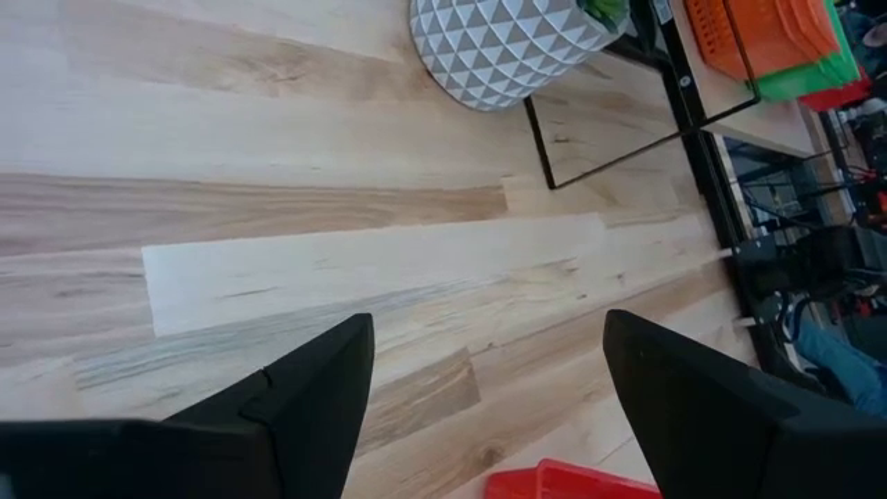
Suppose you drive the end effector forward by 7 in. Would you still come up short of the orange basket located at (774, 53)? Yes
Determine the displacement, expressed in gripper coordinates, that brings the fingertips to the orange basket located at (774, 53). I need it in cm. In the end effector's own frame, reaching the orange basket located at (774, 53) takes a move of 25.1 cm to the right, 8.5 cm up and 29.5 cm forward.
